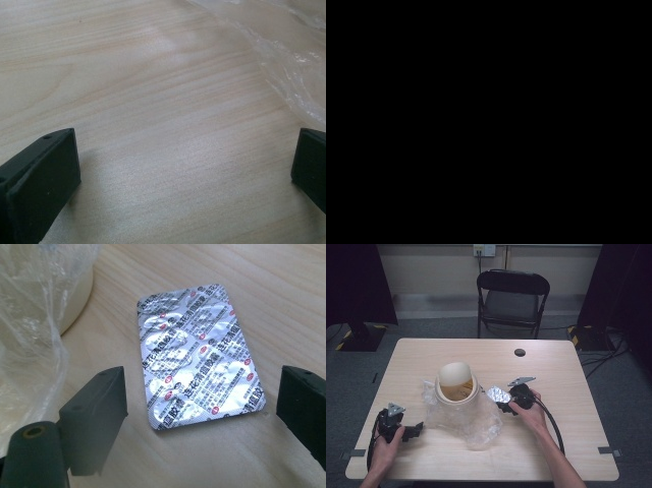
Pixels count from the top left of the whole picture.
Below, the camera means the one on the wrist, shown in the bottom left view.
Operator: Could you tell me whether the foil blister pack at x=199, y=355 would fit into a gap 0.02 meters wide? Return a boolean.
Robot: false
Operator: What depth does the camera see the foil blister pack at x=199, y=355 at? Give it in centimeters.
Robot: 11.9
